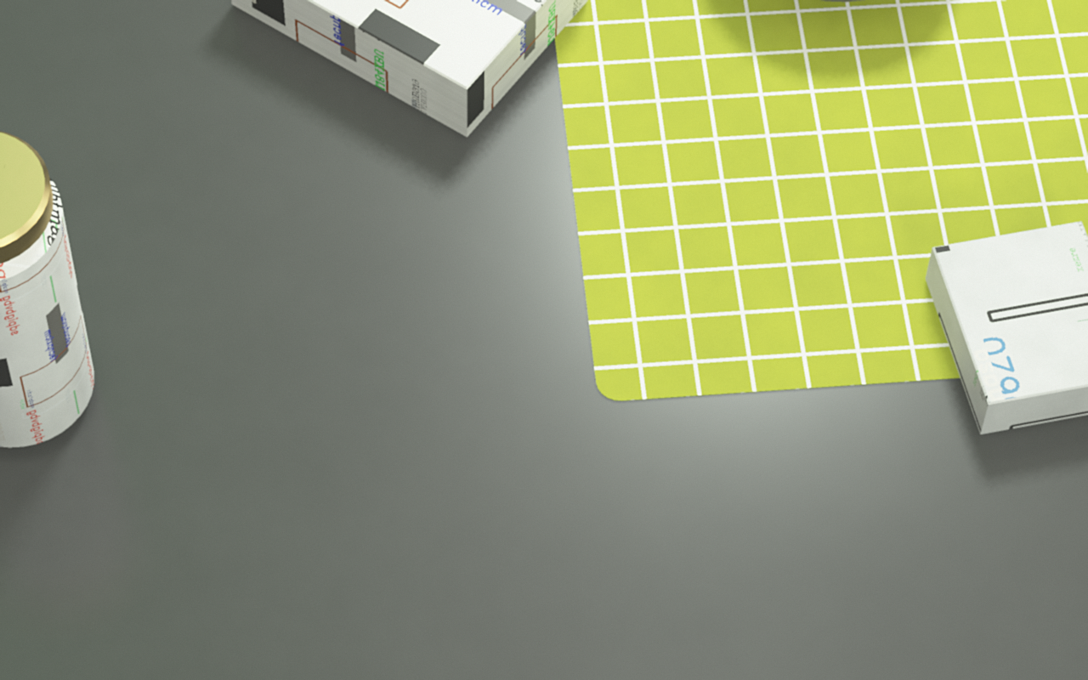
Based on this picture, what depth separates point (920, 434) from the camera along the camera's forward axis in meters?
1.34

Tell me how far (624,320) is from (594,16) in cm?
17.6

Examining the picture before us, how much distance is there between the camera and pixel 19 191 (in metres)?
1.22

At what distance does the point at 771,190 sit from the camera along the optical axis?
55.49 inches

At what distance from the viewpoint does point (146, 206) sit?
1.40 meters

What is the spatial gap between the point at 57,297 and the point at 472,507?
20.2 centimetres

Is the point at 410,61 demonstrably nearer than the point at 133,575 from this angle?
No

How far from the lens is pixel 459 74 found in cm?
139.5

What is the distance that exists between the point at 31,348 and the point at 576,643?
0.851 feet

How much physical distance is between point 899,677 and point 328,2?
16.38 inches

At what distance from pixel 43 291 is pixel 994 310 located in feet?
1.37

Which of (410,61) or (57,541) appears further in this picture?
(410,61)

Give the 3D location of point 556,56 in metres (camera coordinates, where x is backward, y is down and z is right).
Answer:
(-1.451, -0.136, 0.006)

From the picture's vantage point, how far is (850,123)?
1.43 meters

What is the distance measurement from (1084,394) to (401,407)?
300 millimetres

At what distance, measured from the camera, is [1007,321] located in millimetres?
1340

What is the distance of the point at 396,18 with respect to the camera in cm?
141.3

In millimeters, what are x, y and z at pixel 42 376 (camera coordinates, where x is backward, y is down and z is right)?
(-1282, 15, -212)

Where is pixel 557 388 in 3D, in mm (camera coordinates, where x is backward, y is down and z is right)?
(-1348, 22, 6)

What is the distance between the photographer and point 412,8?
1416mm
